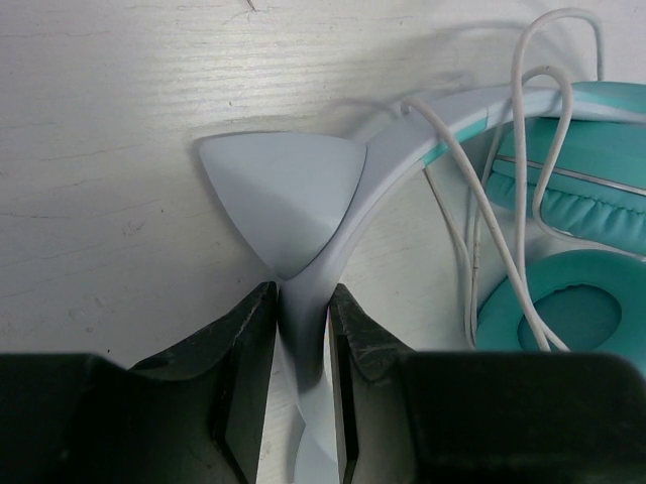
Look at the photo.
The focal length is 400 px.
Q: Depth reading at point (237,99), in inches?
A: 4.8
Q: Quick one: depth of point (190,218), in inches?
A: 5.1
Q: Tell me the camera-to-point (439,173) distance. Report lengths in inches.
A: 6.6
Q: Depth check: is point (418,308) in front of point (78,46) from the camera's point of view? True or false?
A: false
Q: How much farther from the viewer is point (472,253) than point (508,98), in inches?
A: 2.5
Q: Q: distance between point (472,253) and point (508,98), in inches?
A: 3.3
